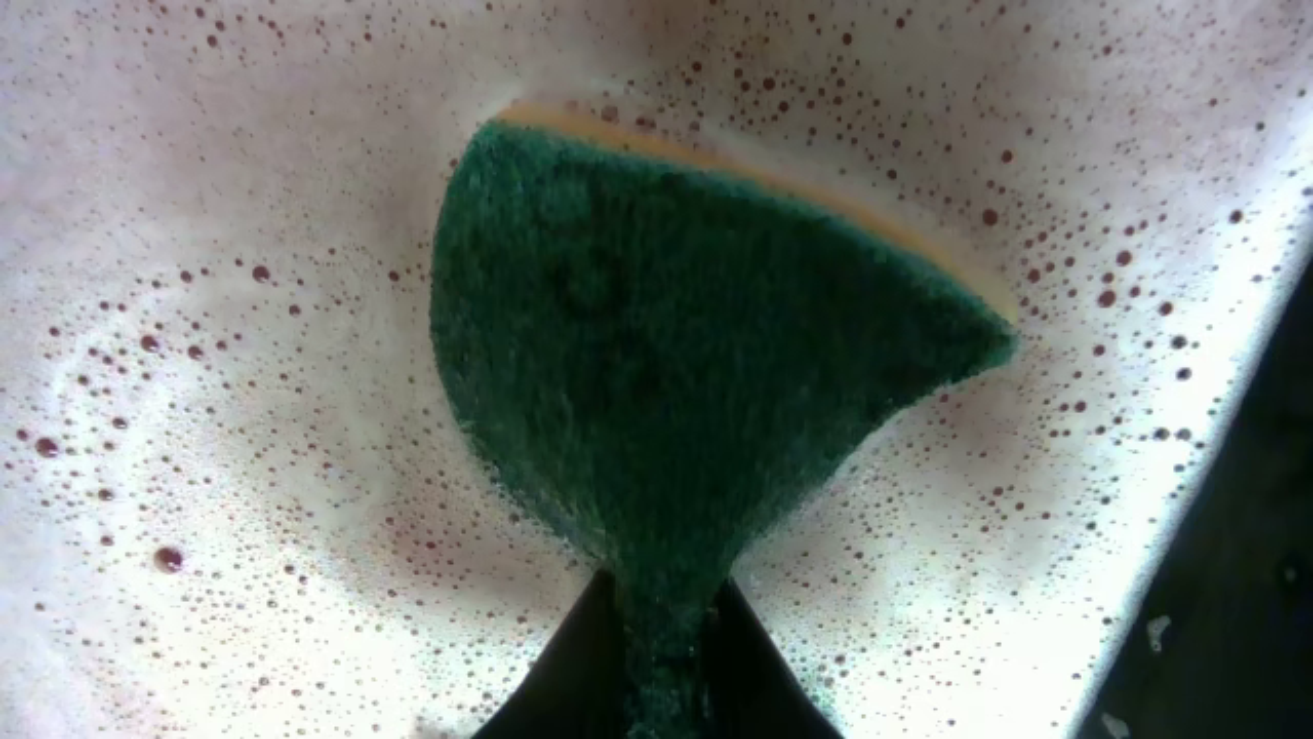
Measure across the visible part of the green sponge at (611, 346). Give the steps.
True span ≈ 6.0 cm
Edge pixels: (442, 210), (802, 500)
Span in pixels = √((802 − 442)² + (500 − 210)²) = 462 px
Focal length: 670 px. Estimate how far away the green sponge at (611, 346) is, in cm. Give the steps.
Distance = focal length × true span ÷ span in pixels = 670 × 6.0 ÷ 462 = 8.7 cm
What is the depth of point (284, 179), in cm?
8.5
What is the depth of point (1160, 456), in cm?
9.6
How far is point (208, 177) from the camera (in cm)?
8.4
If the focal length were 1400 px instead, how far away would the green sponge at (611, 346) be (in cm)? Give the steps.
Distance = focal length × true span ÷ span in pixels = 1400 × 6.0 ÷ 462 = 18.2 cm
